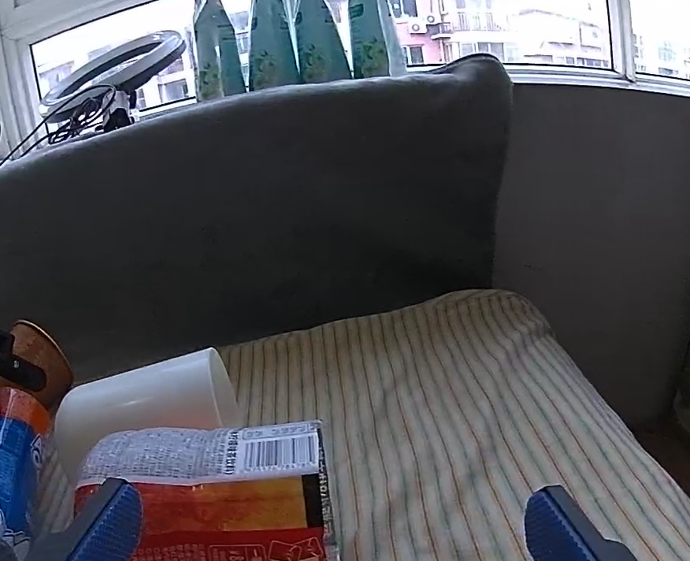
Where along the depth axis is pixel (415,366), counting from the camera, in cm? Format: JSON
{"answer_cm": 33.4}
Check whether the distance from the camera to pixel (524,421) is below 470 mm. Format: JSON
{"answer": true}
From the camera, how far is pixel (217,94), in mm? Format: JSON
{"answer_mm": 548}
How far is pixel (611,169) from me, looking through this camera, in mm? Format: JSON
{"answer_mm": 430}
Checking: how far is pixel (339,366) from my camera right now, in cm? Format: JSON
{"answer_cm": 34.6}
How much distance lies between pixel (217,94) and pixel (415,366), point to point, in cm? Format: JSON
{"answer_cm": 41.2}
